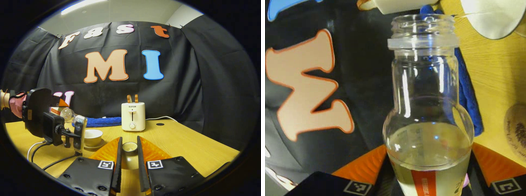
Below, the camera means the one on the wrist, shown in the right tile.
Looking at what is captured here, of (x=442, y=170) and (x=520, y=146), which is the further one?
(x=520, y=146)

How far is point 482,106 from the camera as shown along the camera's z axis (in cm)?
26.8

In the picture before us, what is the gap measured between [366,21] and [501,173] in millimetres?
504

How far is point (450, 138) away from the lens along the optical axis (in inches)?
3.42

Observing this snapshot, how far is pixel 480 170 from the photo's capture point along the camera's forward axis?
8.8 cm

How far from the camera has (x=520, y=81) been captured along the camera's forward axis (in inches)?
5.56

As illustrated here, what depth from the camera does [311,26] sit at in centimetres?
42.6

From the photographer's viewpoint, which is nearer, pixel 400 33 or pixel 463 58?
pixel 400 33

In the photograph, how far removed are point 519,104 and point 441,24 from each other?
0.163m

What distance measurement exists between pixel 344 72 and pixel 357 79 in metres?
0.047

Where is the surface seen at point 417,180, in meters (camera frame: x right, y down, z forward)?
(0.011, 0.063, 0.095)

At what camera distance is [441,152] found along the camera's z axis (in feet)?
0.285

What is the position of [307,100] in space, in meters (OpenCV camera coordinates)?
(-0.290, 0.020, 0.471)

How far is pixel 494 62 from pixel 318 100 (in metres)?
0.482

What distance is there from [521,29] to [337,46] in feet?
1.532

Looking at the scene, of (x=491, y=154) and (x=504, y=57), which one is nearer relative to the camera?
(x=491, y=154)

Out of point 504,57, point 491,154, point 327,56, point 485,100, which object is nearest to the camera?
point 491,154

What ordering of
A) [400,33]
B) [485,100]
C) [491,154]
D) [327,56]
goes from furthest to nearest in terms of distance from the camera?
[327,56]
[485,100]
[491,154]
[400,33]

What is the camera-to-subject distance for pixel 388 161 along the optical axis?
0.405ft

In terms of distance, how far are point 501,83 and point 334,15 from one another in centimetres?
49.7

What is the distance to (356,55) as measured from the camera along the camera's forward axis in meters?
0.458

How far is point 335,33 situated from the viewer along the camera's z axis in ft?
1.438

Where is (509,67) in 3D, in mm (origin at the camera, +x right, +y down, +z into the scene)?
(136, -39, 154)
